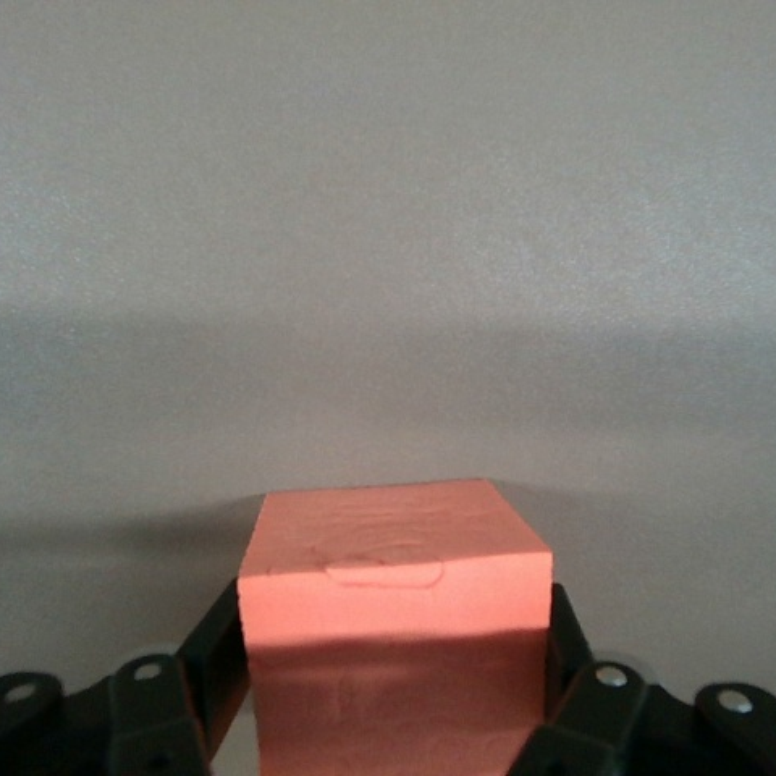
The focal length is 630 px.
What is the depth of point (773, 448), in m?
0.19
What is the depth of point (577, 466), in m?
0.18
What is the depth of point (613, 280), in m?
0.17
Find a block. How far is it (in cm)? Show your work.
Pixel: (393, 605)
Opposite edges: (244, 628), (547, 628)
Apparent size = 547 - 244 = 303 px
Actual size: about 6.0 cm
Distance from the camera = focal length * actual size / apparent size = 630 * 6.0 / 303 = 12.5 cm
